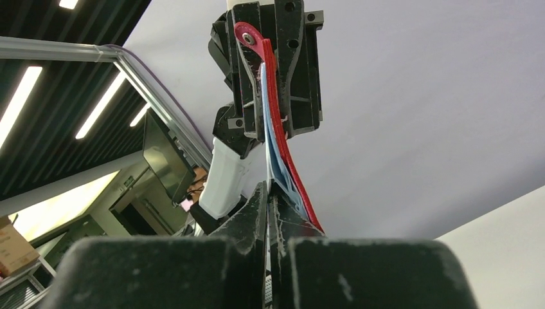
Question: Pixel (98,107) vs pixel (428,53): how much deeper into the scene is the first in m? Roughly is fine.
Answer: about 2.6 m

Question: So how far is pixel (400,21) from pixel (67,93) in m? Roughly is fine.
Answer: about 3.2 m

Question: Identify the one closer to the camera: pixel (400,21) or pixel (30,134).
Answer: pixel (400,21)

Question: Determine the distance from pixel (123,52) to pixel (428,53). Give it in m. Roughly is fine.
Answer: about 0.8 m

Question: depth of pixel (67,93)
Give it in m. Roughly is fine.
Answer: about 2.7 m

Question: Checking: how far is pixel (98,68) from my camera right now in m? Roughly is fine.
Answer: about 2.8 m

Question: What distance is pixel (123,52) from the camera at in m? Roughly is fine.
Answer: about 0.8 m

